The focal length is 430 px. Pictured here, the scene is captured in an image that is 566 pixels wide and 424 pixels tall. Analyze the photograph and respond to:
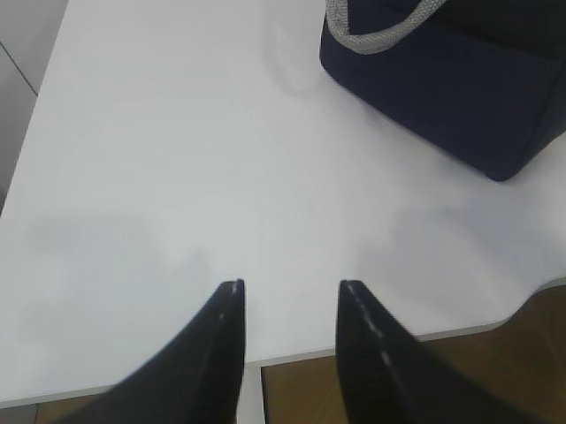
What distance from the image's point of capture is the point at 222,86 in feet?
1.474

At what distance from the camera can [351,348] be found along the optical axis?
101 millimetres

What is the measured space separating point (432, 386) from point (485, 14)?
269 mm

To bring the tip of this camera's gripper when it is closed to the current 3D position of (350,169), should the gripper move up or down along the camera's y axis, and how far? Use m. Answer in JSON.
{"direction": "up", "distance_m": 0.060}

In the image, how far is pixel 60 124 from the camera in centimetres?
42.8

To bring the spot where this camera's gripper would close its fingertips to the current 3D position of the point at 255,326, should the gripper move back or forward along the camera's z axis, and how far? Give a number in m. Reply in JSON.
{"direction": "forward", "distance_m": 0.175}

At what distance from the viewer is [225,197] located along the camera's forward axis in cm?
36.3

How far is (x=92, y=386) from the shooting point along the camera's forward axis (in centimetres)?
27.8

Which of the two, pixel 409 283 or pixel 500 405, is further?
pixel 409 283

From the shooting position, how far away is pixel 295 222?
0.343 m

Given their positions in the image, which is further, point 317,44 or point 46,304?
point 317,44

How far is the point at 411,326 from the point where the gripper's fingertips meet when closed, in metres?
0.193

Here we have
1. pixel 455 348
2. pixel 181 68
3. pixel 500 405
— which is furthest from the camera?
pixel 181 68

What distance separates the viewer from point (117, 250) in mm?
338

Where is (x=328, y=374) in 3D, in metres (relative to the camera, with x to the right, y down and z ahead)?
(0.030, 0.116, 0.285)

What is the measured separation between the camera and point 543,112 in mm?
301

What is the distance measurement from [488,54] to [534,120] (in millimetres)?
59

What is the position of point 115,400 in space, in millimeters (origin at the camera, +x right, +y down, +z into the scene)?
(-26, 31, 67)

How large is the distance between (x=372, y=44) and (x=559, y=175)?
0.193 m

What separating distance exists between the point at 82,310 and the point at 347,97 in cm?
29.5

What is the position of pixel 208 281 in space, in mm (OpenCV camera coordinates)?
(-54, 61, 317)

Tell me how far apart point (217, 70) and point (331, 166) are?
18.0 centimetres

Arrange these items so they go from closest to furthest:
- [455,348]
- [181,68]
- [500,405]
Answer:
[500,405]
[455,348]
[181,68]

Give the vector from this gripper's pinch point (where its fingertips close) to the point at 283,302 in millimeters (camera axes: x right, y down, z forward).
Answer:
(-2, 38, 184)

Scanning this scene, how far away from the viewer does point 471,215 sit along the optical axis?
13.24 inches

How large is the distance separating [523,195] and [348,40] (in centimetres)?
18.4
